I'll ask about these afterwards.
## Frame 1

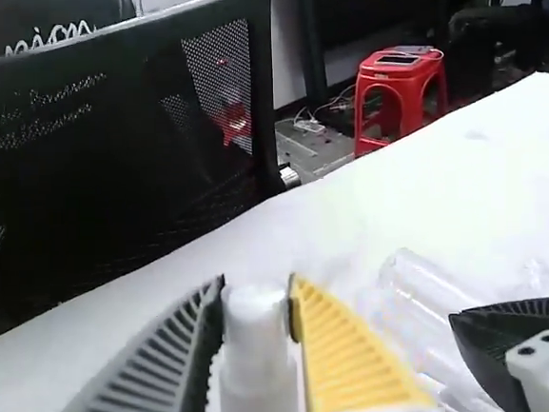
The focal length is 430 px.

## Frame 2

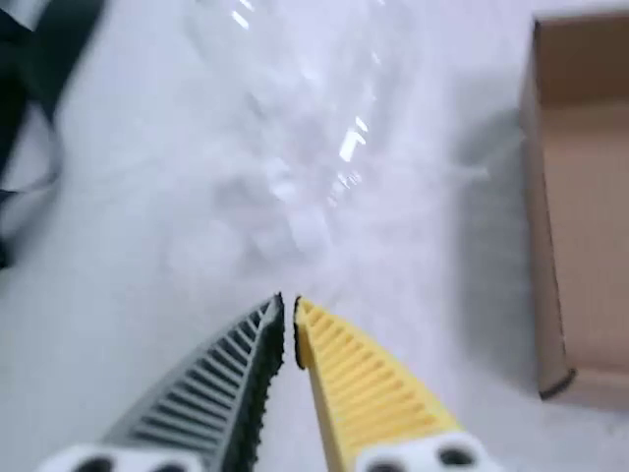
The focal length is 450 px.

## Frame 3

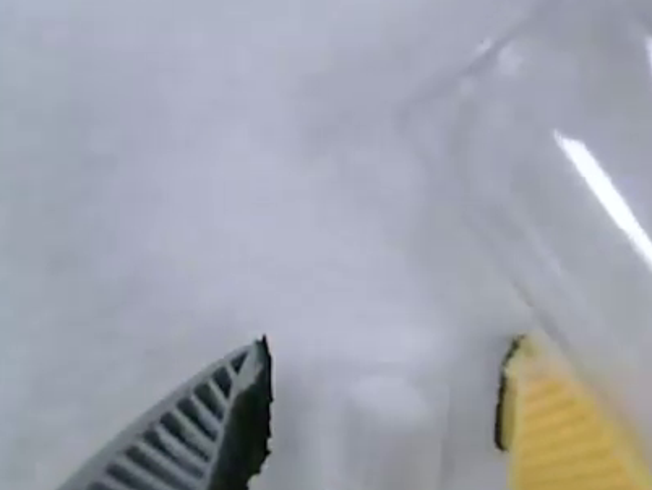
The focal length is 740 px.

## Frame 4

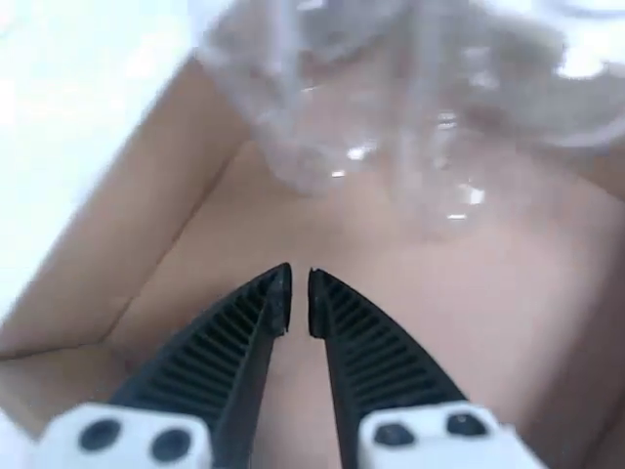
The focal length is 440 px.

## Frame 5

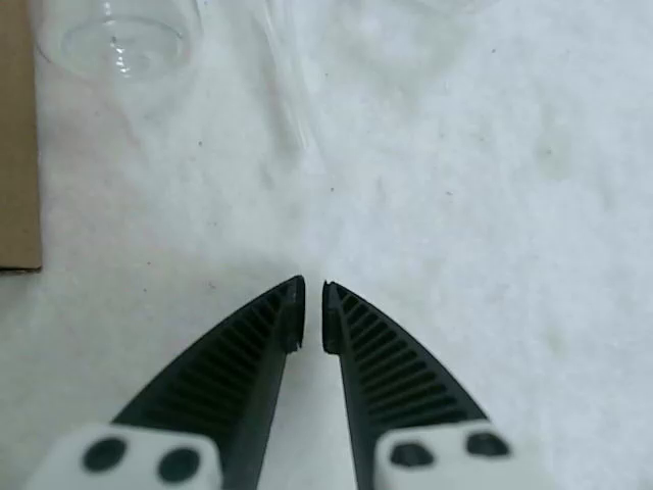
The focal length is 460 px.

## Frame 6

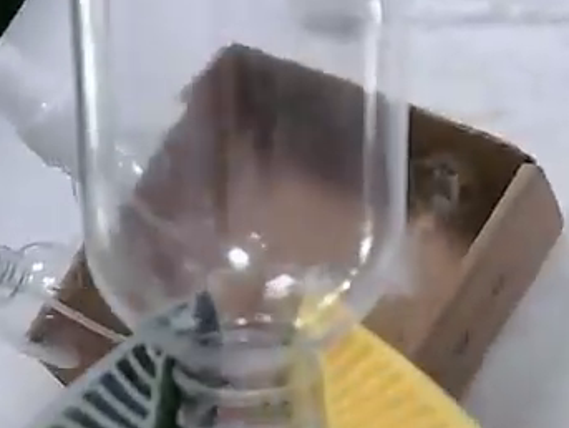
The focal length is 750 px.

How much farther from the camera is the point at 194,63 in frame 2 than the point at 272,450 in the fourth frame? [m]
0.14 m.
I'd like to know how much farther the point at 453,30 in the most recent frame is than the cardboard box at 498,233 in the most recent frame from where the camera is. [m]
0.09 m.
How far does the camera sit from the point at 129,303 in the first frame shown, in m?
0.32 m.
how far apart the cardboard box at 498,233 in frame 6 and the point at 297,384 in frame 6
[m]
0.12 m.
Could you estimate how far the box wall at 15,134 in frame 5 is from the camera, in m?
0.16 m.
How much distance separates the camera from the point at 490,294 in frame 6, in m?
0.25 m.
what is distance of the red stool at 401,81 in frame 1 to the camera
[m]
1.35 m.
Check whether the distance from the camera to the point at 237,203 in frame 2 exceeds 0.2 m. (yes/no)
Yes.
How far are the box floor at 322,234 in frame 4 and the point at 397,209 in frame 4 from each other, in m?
0.03 m.
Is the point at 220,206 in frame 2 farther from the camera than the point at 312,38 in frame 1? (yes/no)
No.
